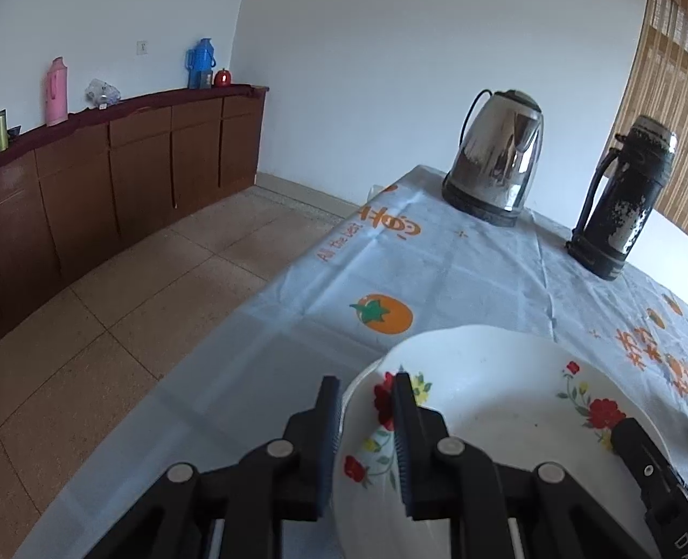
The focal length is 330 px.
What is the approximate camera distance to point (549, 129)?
1386mm

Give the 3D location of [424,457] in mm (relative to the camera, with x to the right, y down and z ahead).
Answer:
(19, 44, 71)

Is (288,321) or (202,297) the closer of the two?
(288,321)

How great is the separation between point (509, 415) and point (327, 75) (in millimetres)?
2171

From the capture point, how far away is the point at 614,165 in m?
0.434

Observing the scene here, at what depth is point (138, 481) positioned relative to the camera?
0.457ft

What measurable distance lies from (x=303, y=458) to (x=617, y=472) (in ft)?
0.510

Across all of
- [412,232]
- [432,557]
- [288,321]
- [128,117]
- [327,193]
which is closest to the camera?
[432,557]

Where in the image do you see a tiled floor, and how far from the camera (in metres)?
(108, 321), 1.192 metres

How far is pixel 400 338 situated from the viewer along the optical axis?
27.8 centimetres

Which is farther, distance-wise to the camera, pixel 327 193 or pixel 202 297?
pixel 327 193

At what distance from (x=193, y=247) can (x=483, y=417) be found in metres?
1.844

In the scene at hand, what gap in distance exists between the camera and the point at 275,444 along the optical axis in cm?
7.4

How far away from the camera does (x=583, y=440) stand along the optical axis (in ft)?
0.395

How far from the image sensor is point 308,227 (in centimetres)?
208.8

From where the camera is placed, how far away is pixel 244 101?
190.7 cm

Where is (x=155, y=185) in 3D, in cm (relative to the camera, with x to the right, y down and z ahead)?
(-107.3, -54.5, 160.7)

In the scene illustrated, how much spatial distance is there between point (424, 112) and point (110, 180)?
173.0 centimetres
